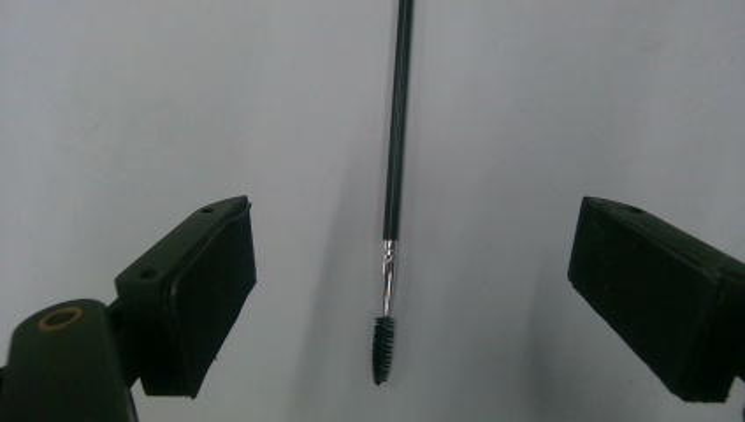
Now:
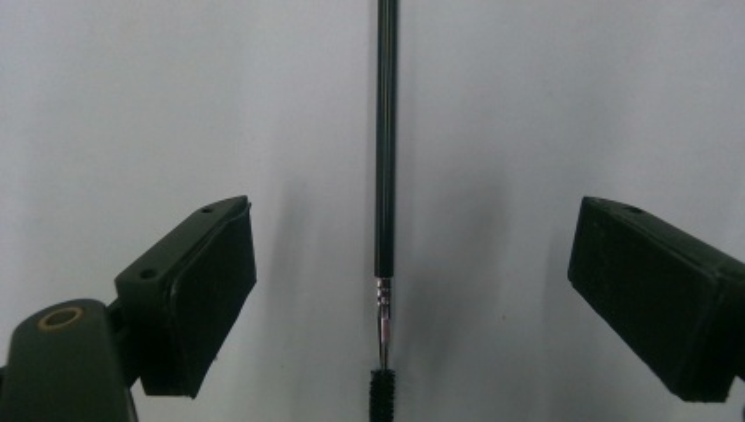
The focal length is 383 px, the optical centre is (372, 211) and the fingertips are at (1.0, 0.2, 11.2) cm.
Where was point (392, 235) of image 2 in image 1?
[399, 208]
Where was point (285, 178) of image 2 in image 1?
[300, 168]
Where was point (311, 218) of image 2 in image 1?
[325, 200]
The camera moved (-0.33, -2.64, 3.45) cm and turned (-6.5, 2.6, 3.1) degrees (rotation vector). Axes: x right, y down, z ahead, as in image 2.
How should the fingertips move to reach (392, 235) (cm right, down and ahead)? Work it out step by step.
In image 1: (399, 208)
Lens distortion: small
Corrected for the turn = (399, 208) rotated by (6.5, -2.6, -3.1) degrees = (380, 163)
Disparity in y = 163 - 235 = -72 px
Pixels from centre = 163 - 211 = -48 px
Depth = (focal length · move down - pixels from centre · move ahead) / disparity = (383 · (-2.64) - (-48) · 3.45) / (-72) = (-1011.12 - (-165.6)) / (-72) = -845.52 / (-72) = 11.7 cm
Right of the camera = (x - centre x) · depth / focal length = (392 - 372) · 11.7 / 383 = 0.6 cm
Down from the camera = (y - centre y) · depth / focal length = (235 - 211) · 11.7 / 383 = 0.7 cm
Offset = (right, down, depth) - fingertips = (0.6, 0.7, 11.7) - (1.0, 0.2, 11.2) = (-0.4, 0.5, 0.5) cm
If I closed now, would that point be between the fingertips? yes
